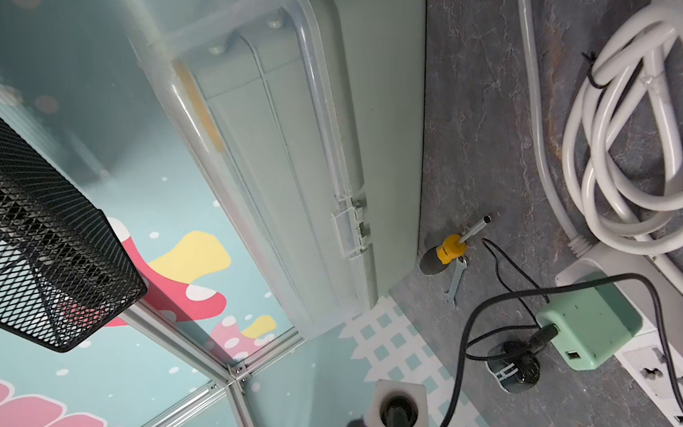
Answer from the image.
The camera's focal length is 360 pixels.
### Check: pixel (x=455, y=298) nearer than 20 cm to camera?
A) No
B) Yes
A) No

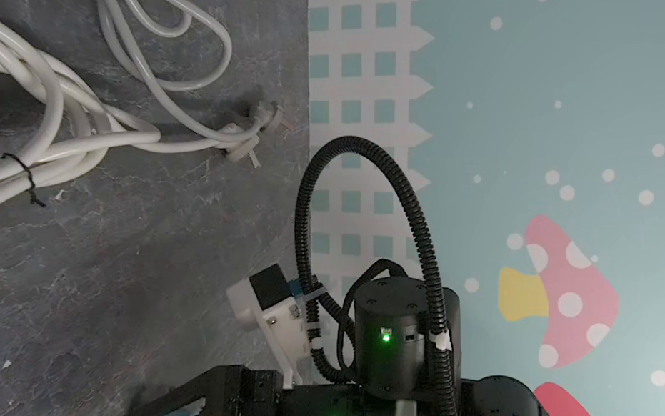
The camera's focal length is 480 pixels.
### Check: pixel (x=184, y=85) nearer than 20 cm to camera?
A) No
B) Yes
A) No

